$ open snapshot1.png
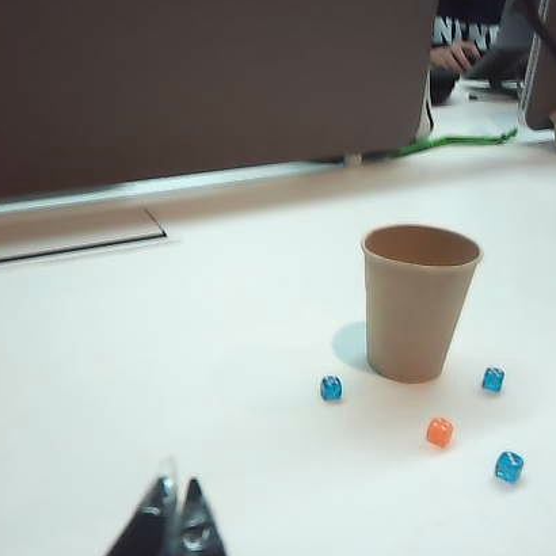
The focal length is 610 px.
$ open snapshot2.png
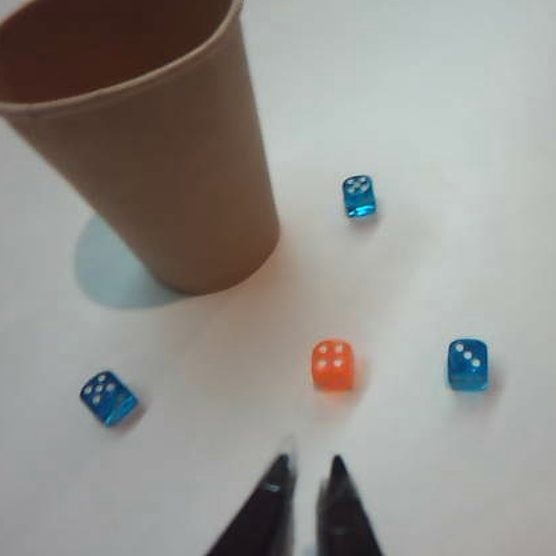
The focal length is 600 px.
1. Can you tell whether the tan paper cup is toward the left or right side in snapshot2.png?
Left.
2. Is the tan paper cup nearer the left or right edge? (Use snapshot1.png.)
Right.
